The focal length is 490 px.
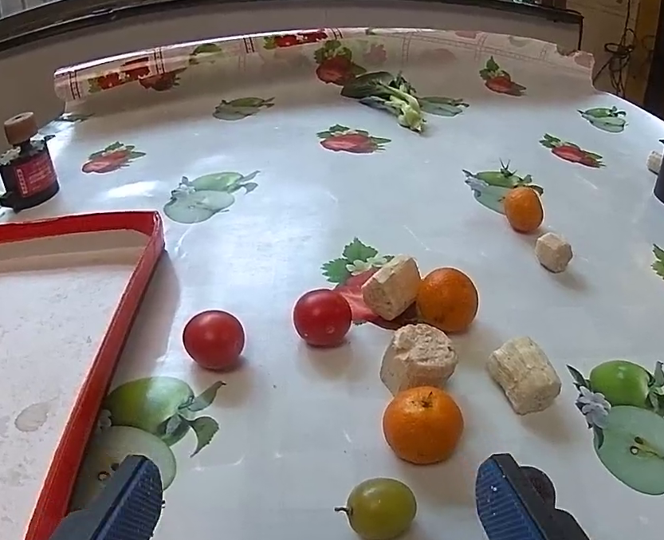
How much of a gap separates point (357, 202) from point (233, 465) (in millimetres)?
252

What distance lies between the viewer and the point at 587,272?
0.334m

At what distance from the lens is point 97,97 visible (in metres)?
0.649

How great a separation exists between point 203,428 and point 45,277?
7.84 inches

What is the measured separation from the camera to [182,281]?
1.058ft

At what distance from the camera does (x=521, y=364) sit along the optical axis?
0.231 metres

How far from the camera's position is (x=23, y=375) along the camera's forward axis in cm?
24.7

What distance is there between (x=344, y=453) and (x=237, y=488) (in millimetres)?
52

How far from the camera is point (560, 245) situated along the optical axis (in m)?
0.322

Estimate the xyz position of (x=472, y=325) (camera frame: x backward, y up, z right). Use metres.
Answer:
(-0.286, -0.032, 0.084)

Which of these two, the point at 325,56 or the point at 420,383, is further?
the point at 325,56

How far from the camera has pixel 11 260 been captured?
0.350 metres

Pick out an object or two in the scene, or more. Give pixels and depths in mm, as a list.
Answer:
- green grape (383, 509): 171 mm
- dark jar (25, 166): 412 mm
- red-rimmed tray (68, 437): 181 mm

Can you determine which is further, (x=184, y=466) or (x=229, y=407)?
(x=229, y=407)

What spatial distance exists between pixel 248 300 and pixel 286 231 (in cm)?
8.2

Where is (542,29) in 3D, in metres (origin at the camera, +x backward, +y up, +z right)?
(-1.333, 0.784, 0.665)

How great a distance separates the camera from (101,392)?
0.227m

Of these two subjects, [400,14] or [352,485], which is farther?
[400,14]
